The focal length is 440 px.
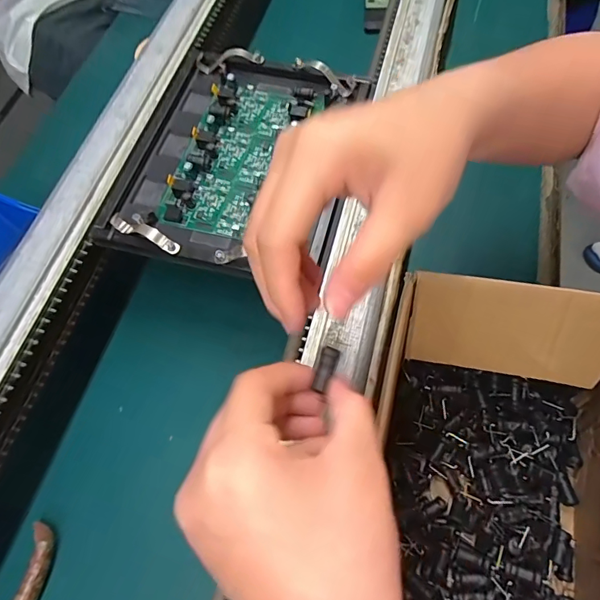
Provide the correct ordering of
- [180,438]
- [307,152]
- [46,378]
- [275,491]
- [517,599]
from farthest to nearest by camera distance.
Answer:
[180,438]
[46,378]
[517,599]
[307,152]
[275,491]

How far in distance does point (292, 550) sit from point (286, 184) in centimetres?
12.8

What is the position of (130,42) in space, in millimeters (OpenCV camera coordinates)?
(-254, -387, 665)

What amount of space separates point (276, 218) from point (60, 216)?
298 millimetres

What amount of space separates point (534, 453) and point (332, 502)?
0.711 feet

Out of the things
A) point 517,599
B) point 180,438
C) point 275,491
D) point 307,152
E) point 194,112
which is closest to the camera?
point 275,491

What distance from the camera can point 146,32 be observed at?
0.68 metres

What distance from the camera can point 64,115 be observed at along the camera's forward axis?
685 mm

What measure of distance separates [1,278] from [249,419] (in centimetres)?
31.1

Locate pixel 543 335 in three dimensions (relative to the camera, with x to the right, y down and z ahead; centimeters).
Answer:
(15.2, 2.2, 26.8)

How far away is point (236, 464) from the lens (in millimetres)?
144

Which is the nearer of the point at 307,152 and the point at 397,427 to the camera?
the point at 307,152

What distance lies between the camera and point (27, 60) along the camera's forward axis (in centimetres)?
77.6

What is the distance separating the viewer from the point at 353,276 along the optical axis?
0.591 feet

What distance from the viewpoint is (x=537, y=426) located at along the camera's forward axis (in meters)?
0.31

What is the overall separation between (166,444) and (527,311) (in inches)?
13.06

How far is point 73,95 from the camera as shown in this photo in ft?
2.23

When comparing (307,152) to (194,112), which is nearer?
(307,152)

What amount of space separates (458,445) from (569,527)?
93 mm

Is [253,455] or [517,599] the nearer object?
[253,455]

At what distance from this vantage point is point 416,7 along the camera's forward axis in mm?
489

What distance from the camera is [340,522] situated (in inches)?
5.68

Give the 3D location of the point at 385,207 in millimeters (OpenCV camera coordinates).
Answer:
(35, -37, 177)
